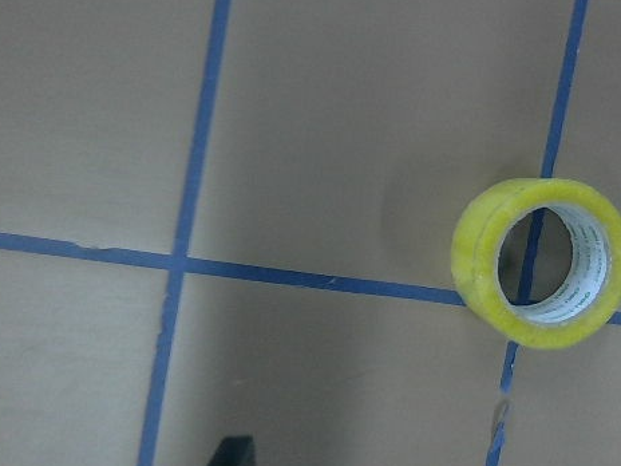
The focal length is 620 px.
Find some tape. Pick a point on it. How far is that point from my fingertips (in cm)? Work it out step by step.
Where the fingertips would meet: at (438, 452), depth ≈ 16.0 cm
Tape: at (557, 322), depth ≈ 41.2 cm
Forward = object depth − fingertip depth = 41.2 − 16.0 = 25.2 cm
Right of the fingertips ≈ 9.8 cm
Down from the fingertips ≈ 0.4 cm
Total distance = √(forward² + right² + down²) = √(25.2² + 9.8² + 0.4²) = 27.0 cm
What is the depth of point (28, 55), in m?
0.379
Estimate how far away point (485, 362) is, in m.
0.455
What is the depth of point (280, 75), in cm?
40.8
